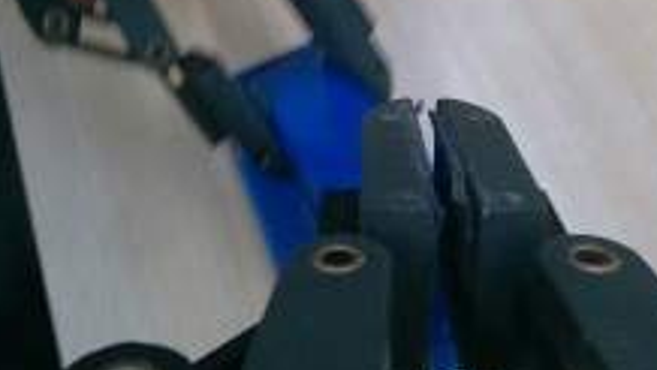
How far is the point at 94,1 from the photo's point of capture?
0.507 ft

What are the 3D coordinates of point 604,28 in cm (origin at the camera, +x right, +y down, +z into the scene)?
(10.0, -5.7, 22.8)

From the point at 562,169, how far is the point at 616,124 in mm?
26

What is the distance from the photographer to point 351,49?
17.2cm

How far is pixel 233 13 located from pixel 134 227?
0.276 feet

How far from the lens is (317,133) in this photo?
0.169 metres

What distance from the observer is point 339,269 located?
7.0cm

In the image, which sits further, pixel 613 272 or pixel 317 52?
pixel 317 52

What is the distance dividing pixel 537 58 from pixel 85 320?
17.1cm

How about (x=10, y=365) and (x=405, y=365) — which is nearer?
(x=405, y=365)

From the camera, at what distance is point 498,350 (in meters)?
0.081

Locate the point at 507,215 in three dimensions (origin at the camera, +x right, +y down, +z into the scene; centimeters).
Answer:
(2.1, 0.3, 7.5)

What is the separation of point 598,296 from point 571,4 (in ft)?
0.640

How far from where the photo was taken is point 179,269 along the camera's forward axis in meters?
0.210

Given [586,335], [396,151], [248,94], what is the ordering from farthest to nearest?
[248,94]
[396,151]
[586,335]

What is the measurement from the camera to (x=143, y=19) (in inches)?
5.98

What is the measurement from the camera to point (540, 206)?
0.247 feet

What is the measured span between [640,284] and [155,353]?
0.157 ft

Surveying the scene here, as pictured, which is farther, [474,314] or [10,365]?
[10,365]

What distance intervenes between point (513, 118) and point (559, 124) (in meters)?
0.015

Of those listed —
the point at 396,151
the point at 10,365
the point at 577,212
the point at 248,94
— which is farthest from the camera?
the point at 10,365

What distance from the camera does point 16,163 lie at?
285 mm

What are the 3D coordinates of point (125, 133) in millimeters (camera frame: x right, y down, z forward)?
(-68, -18, 226)
